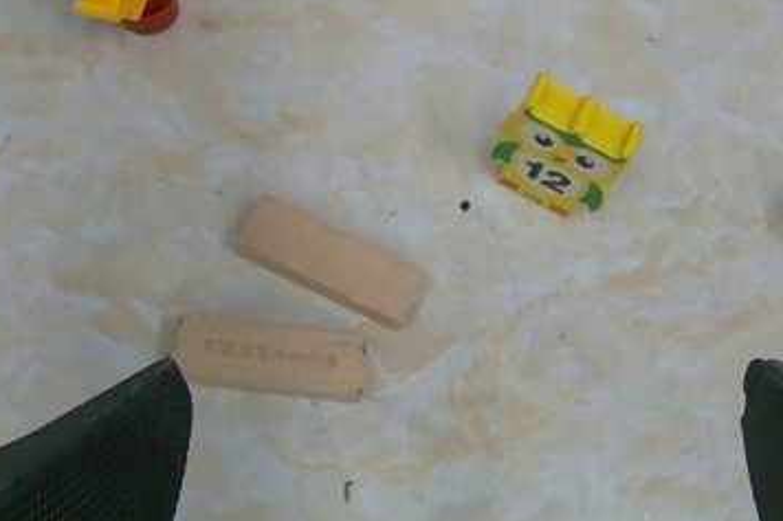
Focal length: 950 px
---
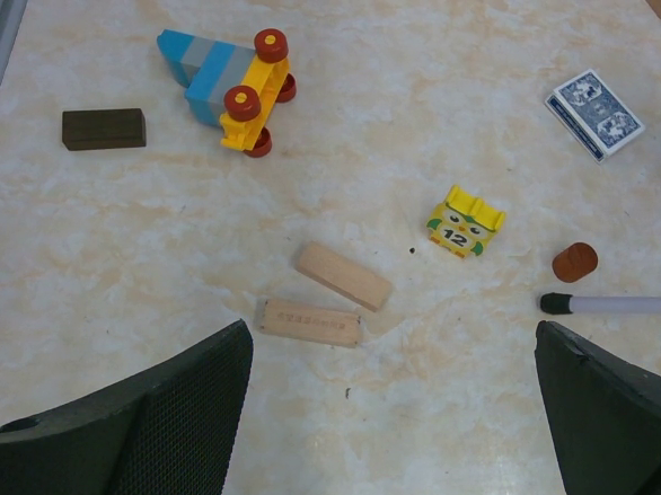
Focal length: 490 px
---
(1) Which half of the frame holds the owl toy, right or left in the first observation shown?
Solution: right
